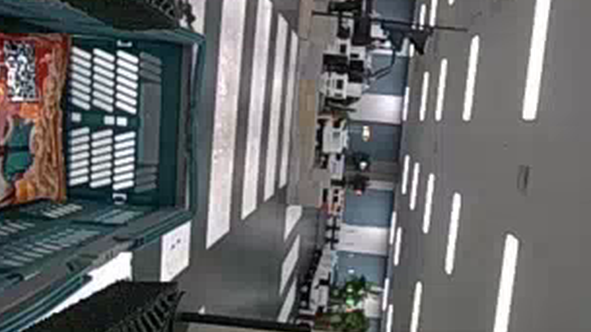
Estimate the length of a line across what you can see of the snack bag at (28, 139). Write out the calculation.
Physical size ~ 14.8 cm
Edges: (28, 35), (28, 200)
Size in the image = 200 - 35 = 165 px
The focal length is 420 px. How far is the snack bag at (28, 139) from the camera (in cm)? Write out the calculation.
Distance = focal length * physical size / size in the image = 420 * 14.8 / 165 = 37.7 cm
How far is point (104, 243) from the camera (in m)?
0.338
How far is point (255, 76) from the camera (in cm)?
416.1
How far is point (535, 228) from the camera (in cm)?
370.3
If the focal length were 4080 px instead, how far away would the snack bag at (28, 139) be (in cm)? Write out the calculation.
Distance = focal length * physical size / size in the image = 4080 * 14.8 / 165 = 366.0 cm
